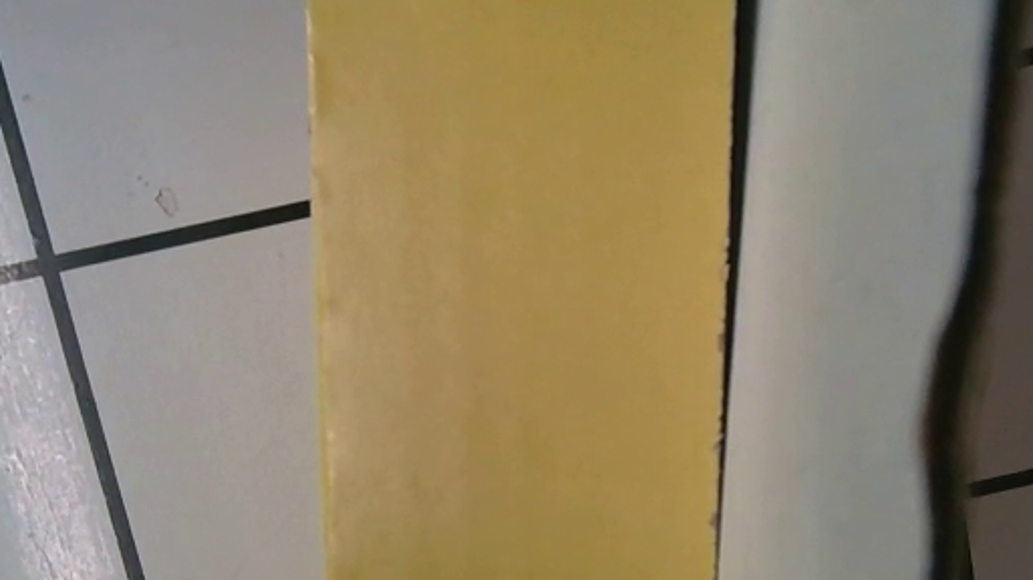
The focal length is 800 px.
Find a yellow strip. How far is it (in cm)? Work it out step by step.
Pixel: (522, 65)
Edges: (325, 392), (717, 392)
Span in pixels = 717 − 325 = 392 px
Actual span ≈ 2.9 cm
Depth = focal length × actual span ÷ span in pixels = 800 × 2.9 ÷ 392 = 5.9 cm
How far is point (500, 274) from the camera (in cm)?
5.6
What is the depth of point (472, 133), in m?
0.055
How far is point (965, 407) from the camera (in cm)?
18.8
